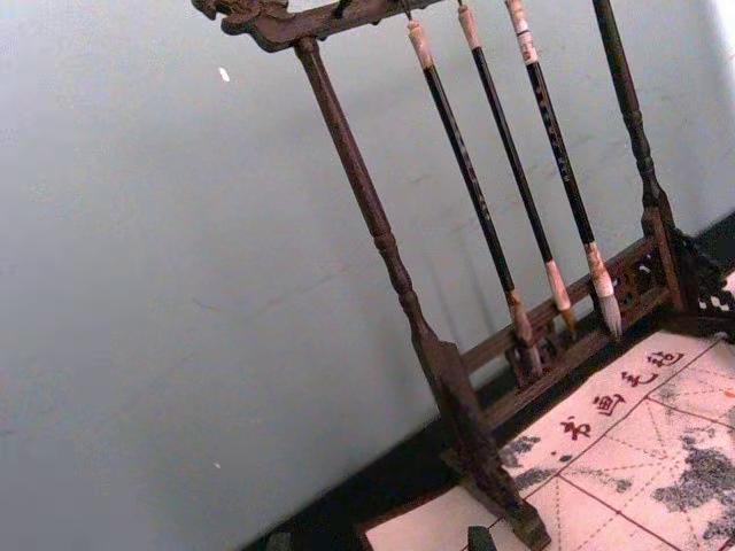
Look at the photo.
In terms of distance from the camera, does the point at (616, 247) exceed the point at (333, 411)? Reply YES or NO.
YES
Estimate how far from the lens the point at (436, 514) is. Give it in cm. Leave out the unit.
30
Is it the case that the point at (40, 185) lies farther from the camera than the point at (374, 157)? Reply YES or NO.
NO
So how far is the point at (333, 411) from the point at (374, 157)? Give it in cm. Leave out the unit.
23
Find the distance between the point at (72, 437) and the point at (549, 411). Give it in cm. Leave out the unit.
35
I want to know how far the point at (549, 411) is from the camera. Give it in cm. Leave out the unit.
30
distance from camera to the point at (72, 437)? Give it in cm. Leave out the unit.
34
How far is the point at (40, 185) to the point at (616, 247)? Give it in cm. Leave out the unit.
53
